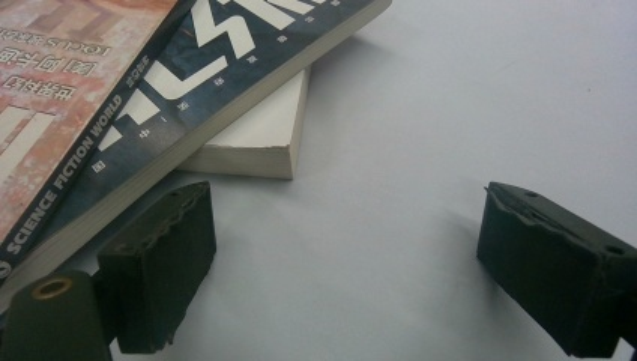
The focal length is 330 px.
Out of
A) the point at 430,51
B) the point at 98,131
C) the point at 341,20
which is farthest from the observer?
the point at 430,51

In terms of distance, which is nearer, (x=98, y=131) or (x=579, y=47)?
(x=98, y=131)

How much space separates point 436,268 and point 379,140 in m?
0.049

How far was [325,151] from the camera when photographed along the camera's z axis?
0.389 feet

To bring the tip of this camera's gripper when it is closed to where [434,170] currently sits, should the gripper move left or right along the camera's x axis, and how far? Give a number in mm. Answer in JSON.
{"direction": "right", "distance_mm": 32}

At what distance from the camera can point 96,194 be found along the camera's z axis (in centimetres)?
8.3

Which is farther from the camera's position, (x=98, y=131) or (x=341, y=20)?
(x=341, y=20)

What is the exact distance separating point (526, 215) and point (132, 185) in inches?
3.84

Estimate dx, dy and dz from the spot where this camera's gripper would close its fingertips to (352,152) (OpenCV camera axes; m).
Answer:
(0.004, -0.016, 0.006)

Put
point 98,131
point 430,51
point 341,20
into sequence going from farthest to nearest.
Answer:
point 430,51
point 341,20
point 98,131

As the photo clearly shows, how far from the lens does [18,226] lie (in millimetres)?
72

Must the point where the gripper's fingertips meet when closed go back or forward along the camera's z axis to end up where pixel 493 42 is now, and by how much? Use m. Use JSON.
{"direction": "forward", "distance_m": 0.033}

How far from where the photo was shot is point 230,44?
0.108 m

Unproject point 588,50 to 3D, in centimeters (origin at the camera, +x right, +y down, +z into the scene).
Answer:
(11.9, -5.7, 14.3)

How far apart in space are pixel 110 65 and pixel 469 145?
0.397ft

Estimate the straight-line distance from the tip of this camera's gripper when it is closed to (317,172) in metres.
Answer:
0.013

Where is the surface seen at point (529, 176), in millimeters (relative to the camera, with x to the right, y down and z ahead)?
(74, -1, 113)

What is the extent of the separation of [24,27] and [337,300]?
129 millimetres

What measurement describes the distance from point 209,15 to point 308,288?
9.9 cm

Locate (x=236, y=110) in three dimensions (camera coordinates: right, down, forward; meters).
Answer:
(-0.025, -0.021, 0.100)

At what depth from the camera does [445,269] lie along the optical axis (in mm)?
98

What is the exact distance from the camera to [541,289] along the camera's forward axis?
6.8 cm

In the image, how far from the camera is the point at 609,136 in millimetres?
121

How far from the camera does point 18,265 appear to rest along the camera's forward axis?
0.074 m

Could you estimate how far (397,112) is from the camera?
127 mm

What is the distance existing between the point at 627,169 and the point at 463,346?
8.9cm

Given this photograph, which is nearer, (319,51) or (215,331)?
(215,331)
